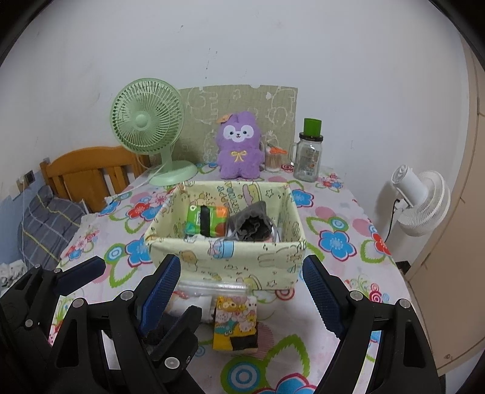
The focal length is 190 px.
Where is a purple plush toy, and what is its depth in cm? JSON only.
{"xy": [239, 145], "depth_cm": 51.6}
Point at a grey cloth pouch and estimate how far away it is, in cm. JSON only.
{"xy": [250, 226], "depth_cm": 29.3}
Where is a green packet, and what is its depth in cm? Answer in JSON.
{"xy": [206, 223], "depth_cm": 31.5}
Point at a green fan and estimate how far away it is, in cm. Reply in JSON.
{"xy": [148, 121], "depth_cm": 38.4}
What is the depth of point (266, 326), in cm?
20.4
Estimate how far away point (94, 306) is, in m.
0.060
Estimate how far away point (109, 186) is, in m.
0.754
